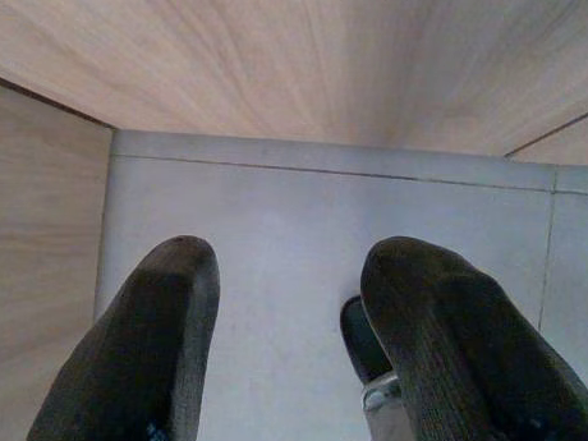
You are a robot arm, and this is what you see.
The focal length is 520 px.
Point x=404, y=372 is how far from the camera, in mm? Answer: 85 millimeters or so.
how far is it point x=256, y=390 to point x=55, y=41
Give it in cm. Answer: Around 51.9 centimeters.
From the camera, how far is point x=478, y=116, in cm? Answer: Roughly 41.7 centimeters.
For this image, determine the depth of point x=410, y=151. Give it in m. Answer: Approximately 0.666 meters.
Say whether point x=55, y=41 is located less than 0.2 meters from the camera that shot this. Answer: No
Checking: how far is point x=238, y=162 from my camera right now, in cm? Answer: It's 69.2 centimeters away.
